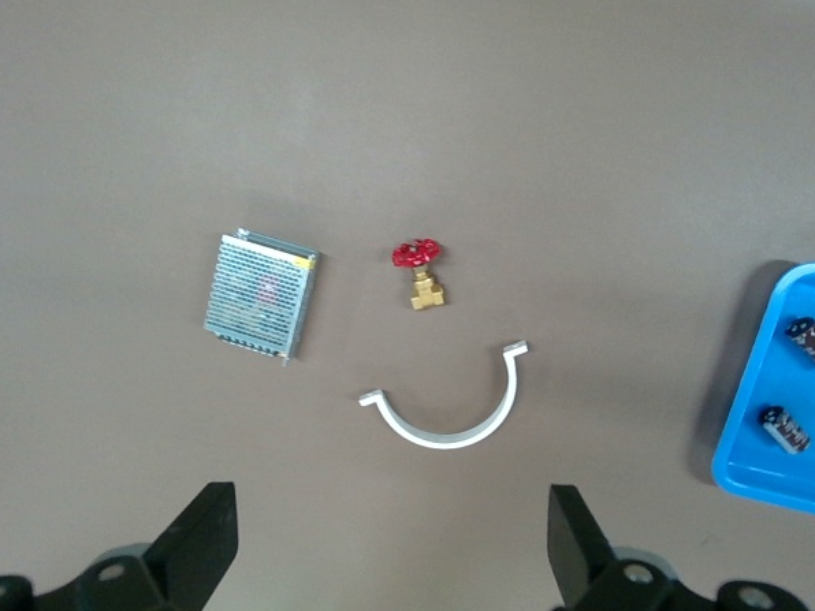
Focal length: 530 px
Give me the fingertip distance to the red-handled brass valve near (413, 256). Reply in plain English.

40.9 centimeters, roughly.

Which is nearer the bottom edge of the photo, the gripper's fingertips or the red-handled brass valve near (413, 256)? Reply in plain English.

The gripper's fingertips are nearer the bottom of the photo than the red-handled brass valve near (413, 256).

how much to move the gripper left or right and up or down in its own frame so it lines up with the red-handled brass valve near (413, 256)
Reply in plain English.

Shift 0.3 centimeters to the left and 8.7 centimeters up.

